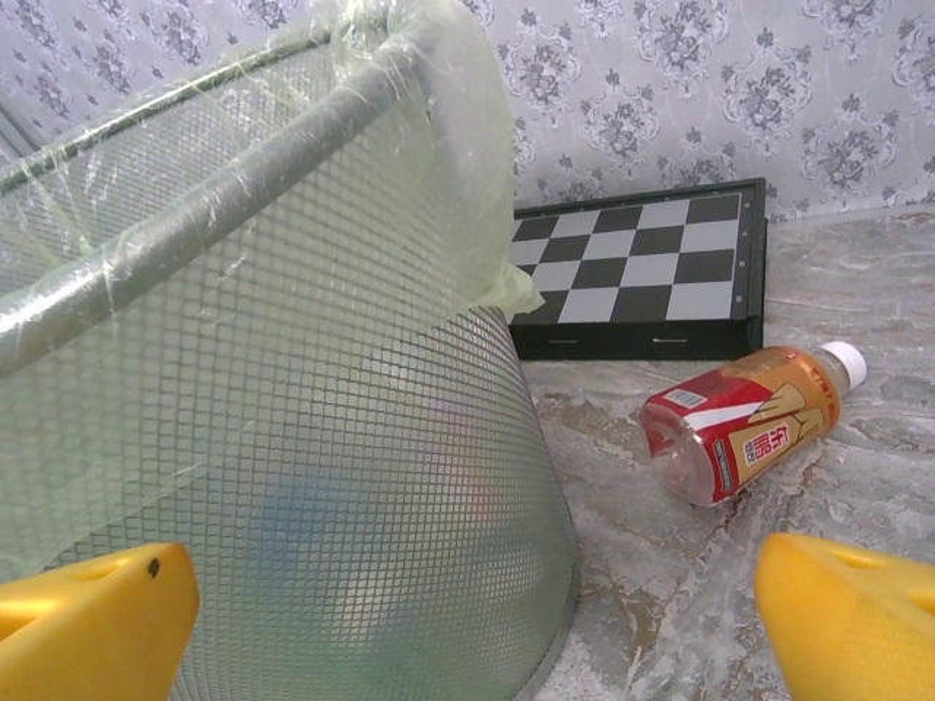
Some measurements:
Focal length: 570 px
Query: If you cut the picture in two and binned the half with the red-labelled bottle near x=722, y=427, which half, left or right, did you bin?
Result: right
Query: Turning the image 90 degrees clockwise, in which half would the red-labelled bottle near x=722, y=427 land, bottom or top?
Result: bottom
